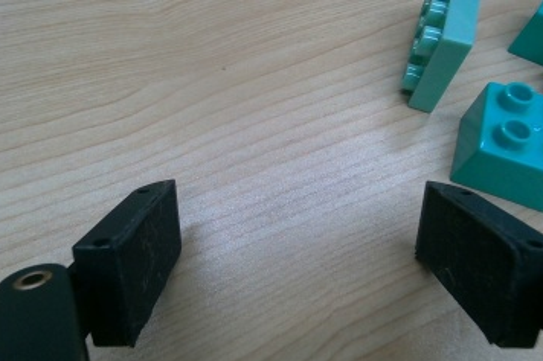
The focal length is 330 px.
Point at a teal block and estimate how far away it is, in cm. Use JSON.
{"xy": [522, 159], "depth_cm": 9.8}
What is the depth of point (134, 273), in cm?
6.3
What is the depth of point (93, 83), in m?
0.137
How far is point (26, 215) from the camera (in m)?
0.108
